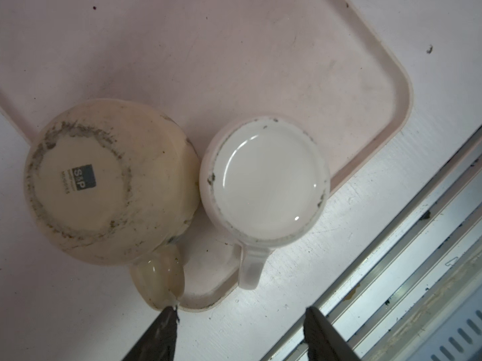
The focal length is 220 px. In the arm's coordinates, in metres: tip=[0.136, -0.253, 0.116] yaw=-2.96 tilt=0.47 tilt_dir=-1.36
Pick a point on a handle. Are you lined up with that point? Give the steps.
Handle: at (254, 255)
Going straight down, the gripper lands at: (239, 255)
Error right in the image ~ 0.008 m
Error up in the image ~ 0.022 m
Image right, in the arm's axes = (cos(yaw), sin(yaw)) = (cos(-2.96), sin(-2.96)) = (-0.984, -0.181)
Image up, in the arm's axes = (-sin(yaw), cos(yaw)) = (0.181, -0.984)
Move = error right * image right + error up * image up = 0.008 * (-0.984, -0.181) + 0.022 * (0.181, -0.984) = (-0.004, -0.023) m
New position = tip + move = (0.136, -0.253) + (-0.004, -0.023) = (0.132, -0.276) m
Distance to move = sqrt((-0.004)**2 + (-0.023)**2) = 0.023 m
Lined up (within 0.02 m)? 0.023 >= 0.02, so no
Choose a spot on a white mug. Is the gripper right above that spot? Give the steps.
White mug: at (263, 181)
Going straight down, the gripper lands at: (239, 255)
Error right in the image ~ 0.011 m
Error up in the image ~ 0.056 m
Image right, in the arm's axes = (cos(yaw), sin(yaw)) = (cos(-2.96), sin(-2.96)) = (-0.984, -0.181)
Image up, in the arm's axes = (-sin(yaw), cos(yaw)) = (0.181, -0.984)
Move = error right * image right + error up * image up = 0.011 * (-0.984, -0.181) + 0.056 * (0.181, -0.984) = (-0.001, -0.057) m
New position = tip + move = (0.136, -0.253) + (-0.001, -0.057) = (0.135, -0.310) m
Distance to move = sqrt((-0.001)**2 + (-0.057)**2) = 0.057 m
Lined up (within 0.02 m)? 0.057 >= 0.02, so no
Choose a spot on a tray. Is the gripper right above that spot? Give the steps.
Tray: at (212, 59)
Going straight down, the gripper lands at: (239, 255)
Error right in the image ~ -0.023 m
Error up in the image ~ 0.161 m
Image right, in the arm's axes = (cos(yaw), sin(yaw)) = (cos(-2.96), sin(-2.96)) = (-0.984, -0.181)
Image up, in the arm's axes = (-sin(yaw), cos(yaw)) = (0.181, -0.984)
Move = error right * image right + error up * image up = -0.023 * (-0.984, -0.181) + 0.161 * (0.181, -0.984) = (0.052, -0.154) m
New position = tip + move = (0.136, -0.253) + (0.052, -0.154) = (0.188, -0.407) m
Distance to move = sqrt(0.052**2 + (-0.154)**2) = 0.163 m
Lined up (within 0.02 m)? 0.163 >= 0.02, so no
